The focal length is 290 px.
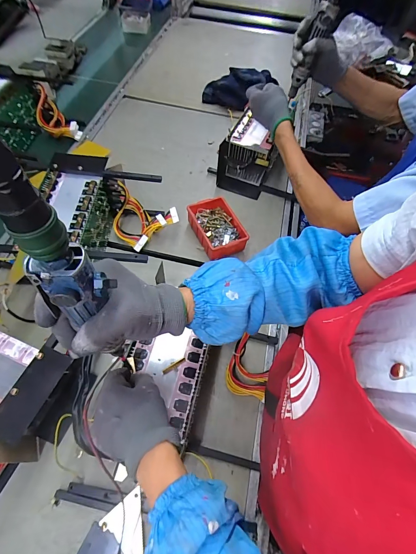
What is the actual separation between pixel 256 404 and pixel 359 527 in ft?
1.228

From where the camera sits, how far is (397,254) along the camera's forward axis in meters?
0.250

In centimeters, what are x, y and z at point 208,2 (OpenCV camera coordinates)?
(0.4, -166.8, 178.4)

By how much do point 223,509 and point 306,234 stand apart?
0.284m

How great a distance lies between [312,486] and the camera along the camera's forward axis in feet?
0.675

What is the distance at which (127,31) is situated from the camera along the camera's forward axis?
1.388 meters

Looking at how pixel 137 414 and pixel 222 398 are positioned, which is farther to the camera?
pixel 222 398

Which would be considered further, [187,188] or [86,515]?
[187,188]

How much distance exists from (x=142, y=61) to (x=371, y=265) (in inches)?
52.88

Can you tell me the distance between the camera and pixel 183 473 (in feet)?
0.970

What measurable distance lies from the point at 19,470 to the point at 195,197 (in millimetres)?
678

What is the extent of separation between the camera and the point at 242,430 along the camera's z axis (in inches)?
19.86

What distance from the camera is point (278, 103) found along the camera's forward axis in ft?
2.098

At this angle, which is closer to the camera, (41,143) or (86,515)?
(86,515)

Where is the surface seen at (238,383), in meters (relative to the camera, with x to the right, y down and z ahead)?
(0.055, 0.191, 0.522)

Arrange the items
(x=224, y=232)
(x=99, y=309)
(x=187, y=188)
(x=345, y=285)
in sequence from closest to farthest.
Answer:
1. (x=99, y=309)
2. (x=345, y=285)
3. (x=224, y=232)
4. (x=187, y=188)

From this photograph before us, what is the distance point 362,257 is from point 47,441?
543 millimetres

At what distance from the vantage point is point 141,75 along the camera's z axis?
1.135 m

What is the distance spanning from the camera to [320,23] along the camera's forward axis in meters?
0.607

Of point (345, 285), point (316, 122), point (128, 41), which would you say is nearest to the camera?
point (345, 285)

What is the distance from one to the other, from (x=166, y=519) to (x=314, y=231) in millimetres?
318

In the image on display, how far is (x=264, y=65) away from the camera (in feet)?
4.407

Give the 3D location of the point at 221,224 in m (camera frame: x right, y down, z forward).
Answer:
(0.031, -0.123, 0.691)
